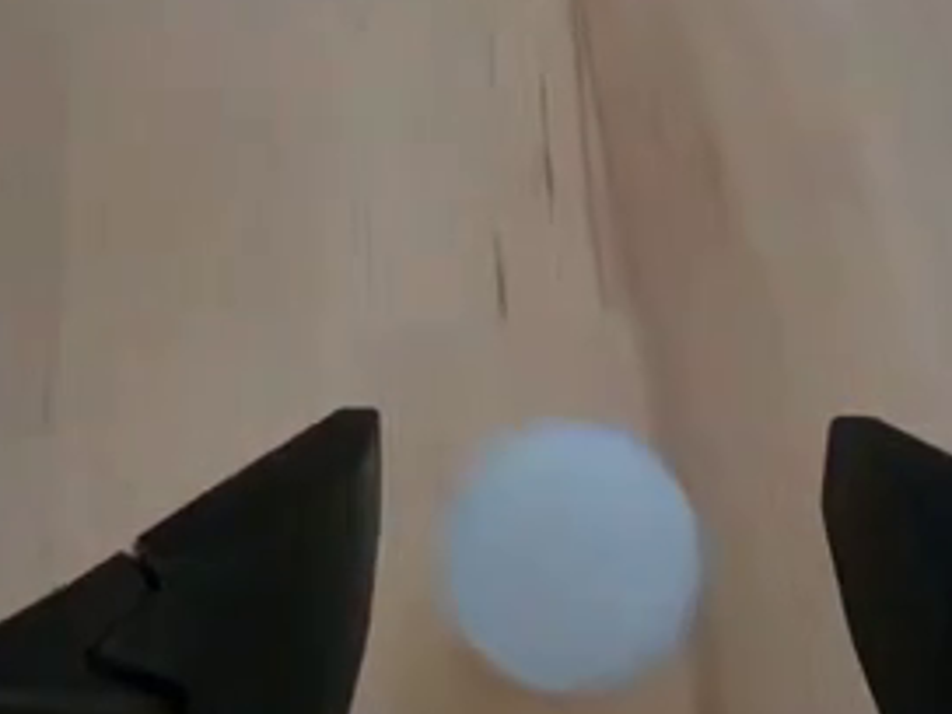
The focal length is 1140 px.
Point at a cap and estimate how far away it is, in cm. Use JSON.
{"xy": [575, 565], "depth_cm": 11.3}
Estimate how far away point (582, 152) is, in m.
0.201
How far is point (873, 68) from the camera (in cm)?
21.1
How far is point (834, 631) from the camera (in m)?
0.171
